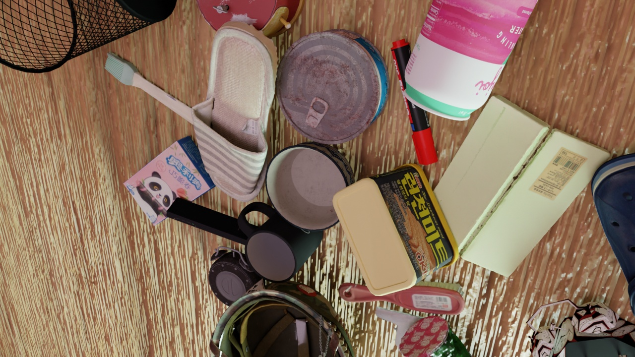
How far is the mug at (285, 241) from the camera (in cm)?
63.1
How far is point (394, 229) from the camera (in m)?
0.487
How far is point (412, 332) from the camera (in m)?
0.615
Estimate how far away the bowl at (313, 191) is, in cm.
59.2
